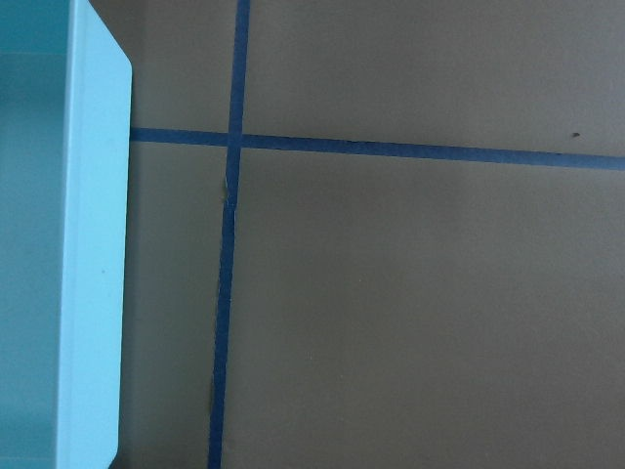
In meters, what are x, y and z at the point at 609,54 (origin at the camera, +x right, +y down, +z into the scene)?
(0.231, -0.139, 0.350)

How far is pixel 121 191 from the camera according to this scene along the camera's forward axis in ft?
1.033

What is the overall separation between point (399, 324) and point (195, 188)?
0.614 feet

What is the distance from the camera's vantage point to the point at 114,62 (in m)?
0.295

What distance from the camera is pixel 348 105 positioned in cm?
34.6

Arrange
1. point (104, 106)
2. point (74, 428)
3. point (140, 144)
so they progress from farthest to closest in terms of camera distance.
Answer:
point (140, 144), point (104, 106), point (74, 428)

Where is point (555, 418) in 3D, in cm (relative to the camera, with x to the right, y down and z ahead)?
(18.6, 14.3, 34.6)

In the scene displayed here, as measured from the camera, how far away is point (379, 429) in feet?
1.127

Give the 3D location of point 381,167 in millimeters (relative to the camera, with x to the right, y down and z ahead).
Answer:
(52, -50, 346)

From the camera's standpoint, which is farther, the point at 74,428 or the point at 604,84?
the point at 604,84

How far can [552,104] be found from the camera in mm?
349

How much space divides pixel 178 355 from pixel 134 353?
3.3 centimetres

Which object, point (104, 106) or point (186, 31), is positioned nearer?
point (104, 106)

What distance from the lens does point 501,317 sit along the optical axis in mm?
347

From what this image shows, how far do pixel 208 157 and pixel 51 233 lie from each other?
5.10 inches

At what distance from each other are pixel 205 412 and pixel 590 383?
11.65 inches

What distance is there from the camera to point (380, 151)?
0.346 meters

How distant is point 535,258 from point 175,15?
0.333 meters

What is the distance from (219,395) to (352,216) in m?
0.169

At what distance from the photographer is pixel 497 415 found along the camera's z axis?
0.345 m

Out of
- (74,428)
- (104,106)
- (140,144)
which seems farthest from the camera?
(140,144)

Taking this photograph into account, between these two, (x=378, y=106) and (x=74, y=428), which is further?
(x=378, y=106)

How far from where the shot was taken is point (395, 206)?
1.134ft
